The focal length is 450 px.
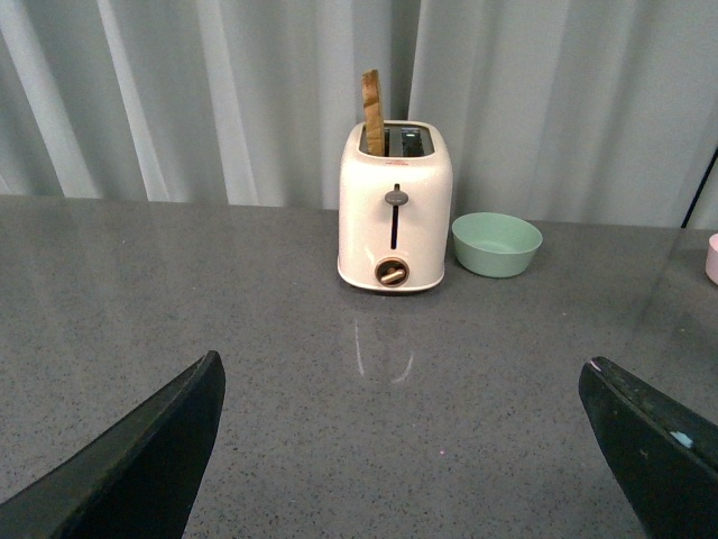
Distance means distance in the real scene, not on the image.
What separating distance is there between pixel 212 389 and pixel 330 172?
669 mm

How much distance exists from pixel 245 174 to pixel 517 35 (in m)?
0.458

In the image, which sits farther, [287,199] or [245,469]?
[287,199]

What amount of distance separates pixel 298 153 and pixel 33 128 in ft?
1.528

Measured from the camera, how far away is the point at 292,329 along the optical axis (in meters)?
0.500

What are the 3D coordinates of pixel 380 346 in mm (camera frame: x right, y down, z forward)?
(24, 75, 478)

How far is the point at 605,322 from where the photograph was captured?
20.39 inches

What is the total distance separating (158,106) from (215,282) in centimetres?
32.6

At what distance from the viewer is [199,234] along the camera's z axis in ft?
2.307

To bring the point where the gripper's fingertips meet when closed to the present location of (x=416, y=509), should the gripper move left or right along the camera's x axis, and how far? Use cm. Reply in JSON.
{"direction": "right", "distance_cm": 3.3}

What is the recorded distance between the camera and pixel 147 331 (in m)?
0.494

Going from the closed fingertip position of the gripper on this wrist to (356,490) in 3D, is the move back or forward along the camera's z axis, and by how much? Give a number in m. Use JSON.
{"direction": "forward", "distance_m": 0.234}

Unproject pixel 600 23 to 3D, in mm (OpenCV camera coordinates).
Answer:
(325, -340, 596)

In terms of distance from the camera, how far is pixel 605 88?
2.079 ft

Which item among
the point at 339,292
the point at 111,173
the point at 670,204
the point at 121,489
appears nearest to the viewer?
the point at 121,489

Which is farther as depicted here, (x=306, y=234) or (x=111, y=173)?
(x=111, y=173)

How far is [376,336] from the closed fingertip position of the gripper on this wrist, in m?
0.393

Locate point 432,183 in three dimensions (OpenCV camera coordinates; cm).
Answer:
(7.8, -9.7, 47.2)

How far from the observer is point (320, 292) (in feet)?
1.852

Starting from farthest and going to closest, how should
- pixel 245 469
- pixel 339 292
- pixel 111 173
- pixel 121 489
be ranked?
pixel 111 173, pixel 339 292, pixel 245 469, pixel 121 489

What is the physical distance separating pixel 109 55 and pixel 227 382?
1.827 feet

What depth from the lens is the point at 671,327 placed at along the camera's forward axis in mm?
512

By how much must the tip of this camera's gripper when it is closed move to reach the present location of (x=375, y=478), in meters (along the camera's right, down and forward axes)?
(0.004, 0.135, 0.243)

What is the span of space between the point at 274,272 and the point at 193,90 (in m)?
0.337

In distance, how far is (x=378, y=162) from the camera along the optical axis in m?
0.478

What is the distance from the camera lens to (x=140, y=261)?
628 millimetres
